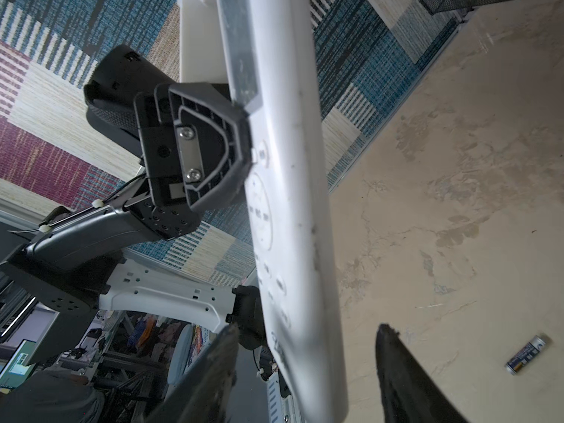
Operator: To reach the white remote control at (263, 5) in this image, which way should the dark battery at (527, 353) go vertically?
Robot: Up
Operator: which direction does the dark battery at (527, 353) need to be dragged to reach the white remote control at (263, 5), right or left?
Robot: Left
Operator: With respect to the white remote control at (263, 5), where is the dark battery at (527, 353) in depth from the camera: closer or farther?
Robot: Farther
